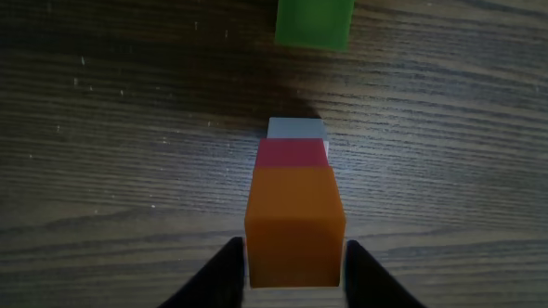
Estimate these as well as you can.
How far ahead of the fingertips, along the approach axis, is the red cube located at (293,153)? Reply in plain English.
Around 2.6 centimeters to go.
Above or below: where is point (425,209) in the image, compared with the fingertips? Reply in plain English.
In the image, point (425,209) is above the fingertips.
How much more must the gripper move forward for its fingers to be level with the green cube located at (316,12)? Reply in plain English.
It's 4.0 centimeters.
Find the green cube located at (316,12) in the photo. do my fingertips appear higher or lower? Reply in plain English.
In the photo, the fingertips appear lower than the green cube located at (316,12).
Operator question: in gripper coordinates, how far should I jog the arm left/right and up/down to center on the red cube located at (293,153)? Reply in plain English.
To line the gripper up with the red cube located at (293,153) in its own frame, it should move 0.1 centimeters left and 2.4 centimeters up.
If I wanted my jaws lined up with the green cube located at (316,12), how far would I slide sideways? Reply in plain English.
Roughly 0.6 centimeters right for the green cube located at (316,12).
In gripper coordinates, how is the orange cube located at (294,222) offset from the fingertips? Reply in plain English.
0.1 centimeters right, 2.0 centimeters up and 0.6 centimeters back to reach the orange cube located at (294,222).
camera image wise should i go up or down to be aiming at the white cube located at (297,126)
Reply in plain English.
Go up.
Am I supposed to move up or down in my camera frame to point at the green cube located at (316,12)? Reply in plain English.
Needs to go up.
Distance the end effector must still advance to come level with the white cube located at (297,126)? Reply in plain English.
It's 5.7 centimeters.
